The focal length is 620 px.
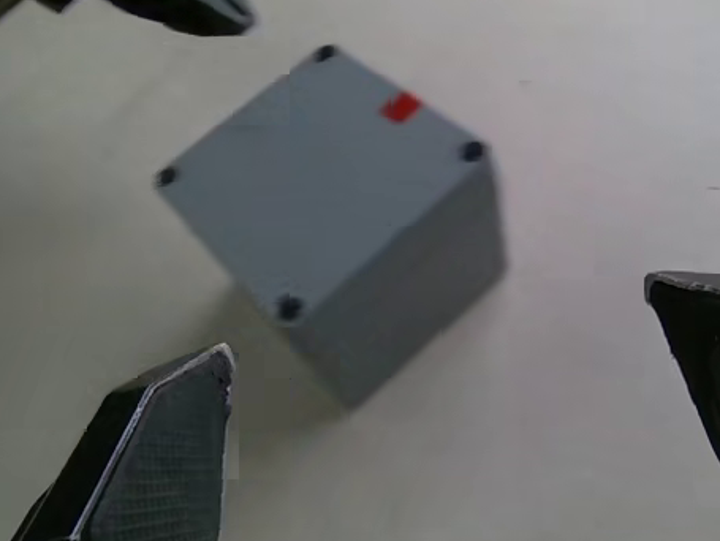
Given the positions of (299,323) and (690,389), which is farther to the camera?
(299,323)

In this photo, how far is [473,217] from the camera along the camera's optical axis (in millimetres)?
166

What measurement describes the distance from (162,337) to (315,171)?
0.278 feet

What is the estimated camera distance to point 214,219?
0.160 meters

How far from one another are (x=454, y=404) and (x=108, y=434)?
12.0 cm

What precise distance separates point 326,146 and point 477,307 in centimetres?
6.7

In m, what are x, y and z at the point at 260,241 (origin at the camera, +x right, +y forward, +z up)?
(-0.024, 0.153, 0.007)

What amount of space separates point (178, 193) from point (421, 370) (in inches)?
3.32

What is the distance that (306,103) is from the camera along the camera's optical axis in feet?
0.579

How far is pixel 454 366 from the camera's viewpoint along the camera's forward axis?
18.1 centimetres

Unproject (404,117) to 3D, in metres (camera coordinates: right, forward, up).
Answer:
(0.012, 0.168, 0.041)

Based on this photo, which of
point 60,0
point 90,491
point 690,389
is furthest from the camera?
point 60,0

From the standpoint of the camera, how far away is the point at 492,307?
189mm

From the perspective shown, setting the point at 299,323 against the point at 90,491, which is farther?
the point at 299,323

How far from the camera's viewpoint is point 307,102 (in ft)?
0.580

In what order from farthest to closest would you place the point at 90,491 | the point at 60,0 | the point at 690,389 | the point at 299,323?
the point at 60,0, the point at 299,323, the point at 690,389, the point at 90,491

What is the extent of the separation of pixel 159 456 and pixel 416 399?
112 mm

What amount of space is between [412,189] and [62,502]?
4.34 inches

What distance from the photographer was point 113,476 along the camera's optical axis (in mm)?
65

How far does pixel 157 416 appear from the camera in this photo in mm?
76

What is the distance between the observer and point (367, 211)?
6.01 inches

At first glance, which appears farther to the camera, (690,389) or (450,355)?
(450,355)

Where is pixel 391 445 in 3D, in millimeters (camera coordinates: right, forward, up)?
(9, 172, -49)
